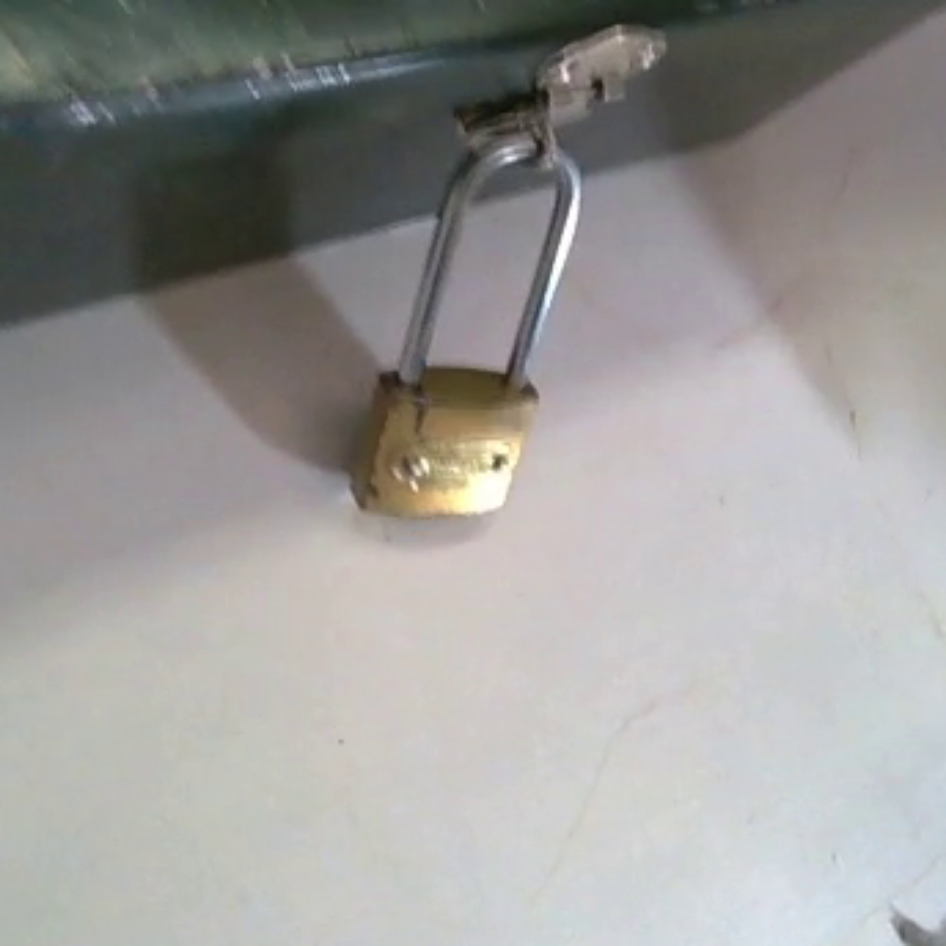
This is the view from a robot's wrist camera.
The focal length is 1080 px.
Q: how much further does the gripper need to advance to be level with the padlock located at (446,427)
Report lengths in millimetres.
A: 98
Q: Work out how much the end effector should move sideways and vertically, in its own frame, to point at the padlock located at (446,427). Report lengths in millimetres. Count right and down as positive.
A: -10, 24
